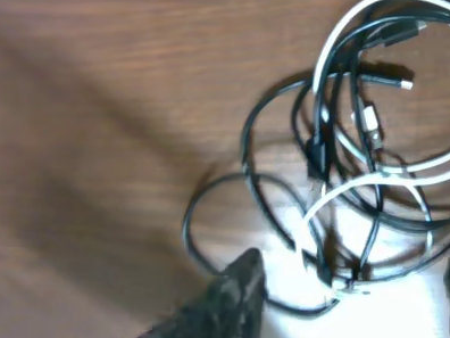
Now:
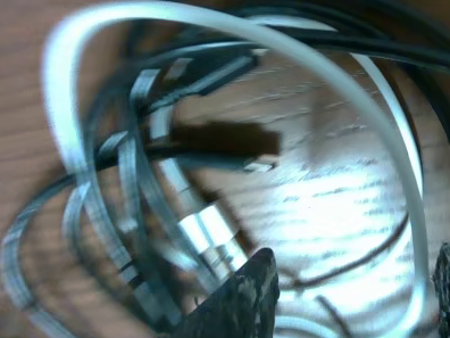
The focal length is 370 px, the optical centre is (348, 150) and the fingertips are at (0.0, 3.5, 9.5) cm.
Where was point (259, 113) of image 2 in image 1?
[406, 60]
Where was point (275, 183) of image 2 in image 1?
[406, 100]
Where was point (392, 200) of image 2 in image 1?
out of view
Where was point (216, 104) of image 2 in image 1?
[386, 53]
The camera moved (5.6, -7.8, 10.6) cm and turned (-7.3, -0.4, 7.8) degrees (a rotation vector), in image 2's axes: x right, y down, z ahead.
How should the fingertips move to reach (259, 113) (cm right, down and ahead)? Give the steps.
In image 1: (406, 60)
Lens distortion: small
Without the rotation = (406, 60) rotated by (7.3, 0.4, -7.8) degrees = (395, 1)
Shift in x = 395 - 259 = 136 px
Pixels from centre = 395 - 348 = 47 px
Depth = (focal length · move right - pixels from centre · move ahead) / shift = (370 · 5.6 - 47 · 10.6) / 136 = (2072 - 498.2) / 136 = 1573.8 / 136 = 11.6 cm
Right of the camera = (x - centre x) · depth / focal length = (259 - 348) · 11.6 / 370 = -2.8 cm
Down from the camera = (y - centre y) · depth / focal length = (113 - 150) · 11.6 / 370 = -1.2 cm
From the fingertips = (right, down, depth) - fingertips = (-2.8, -1.2, 11.6) - (0.0, 3.5, 9.5) = (-2.8, -4.7, 2.1) cm
Between the fingers? no
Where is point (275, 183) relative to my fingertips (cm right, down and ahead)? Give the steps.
In image 1: (406, 100)
Lens distortion: small
Without the rotation = (406, 100) rotated by (7.3, 0.4, -7.8) degrees = (399, 43)
Shift in y = 43 - 183 = -140 px
Pixels from centre = 43 - 150 = -107 px
Depth = (focal length · move down - pixels from centre · move ahead) / shift = (370 · (-7.8) - (-107) · 10.6) / (-140) = (-2886 - (-1134.2)) / (-140) = -1751.8 / (-140) = 12.5 cm
Right of the camera = (x - centre x) · depth / focal length = (275 - 348) · 12.5 / 370 = -2.5 cm
Down from the camera = (y - centre y) · depth / focal length = (183 - 150) · 12.5 / 370 = 1.1 cm
From the fingertips = (right, down, depth) - fingertips = (-2.5, 1.1, 12.5) - (0.0, 3.5, 9.5) = (-2.5, -2.4, 3.0) cm
Between the fingers? no
